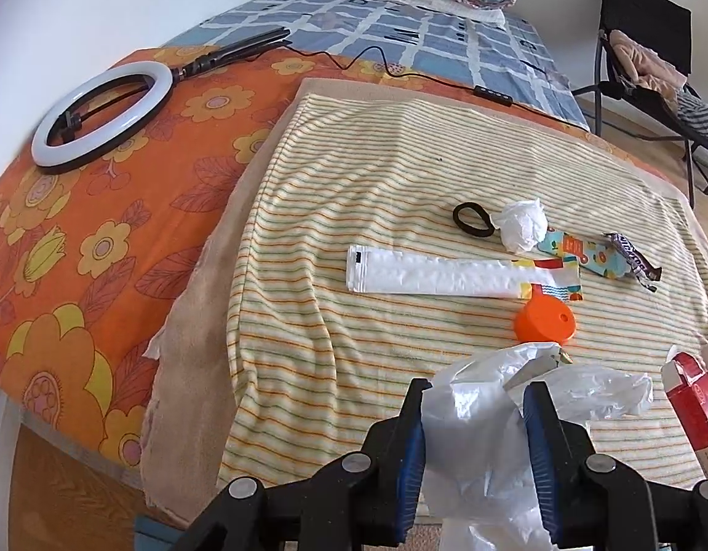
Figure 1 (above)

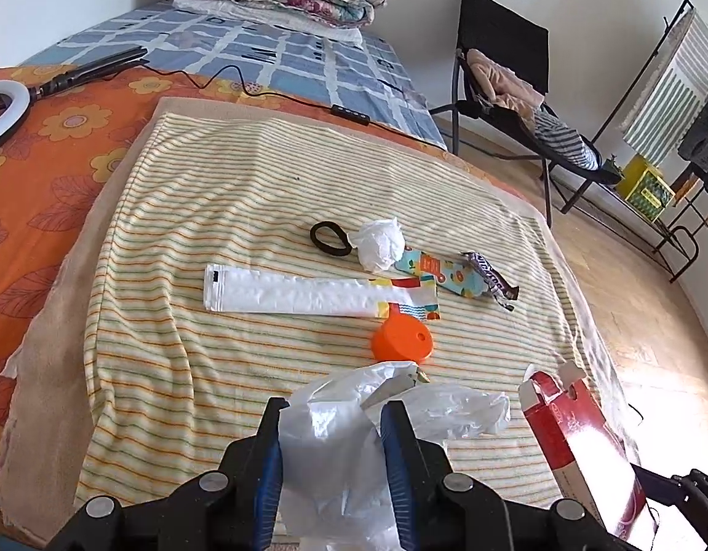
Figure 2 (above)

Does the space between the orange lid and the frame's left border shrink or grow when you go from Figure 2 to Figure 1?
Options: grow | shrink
grow
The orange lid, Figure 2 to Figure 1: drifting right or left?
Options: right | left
right
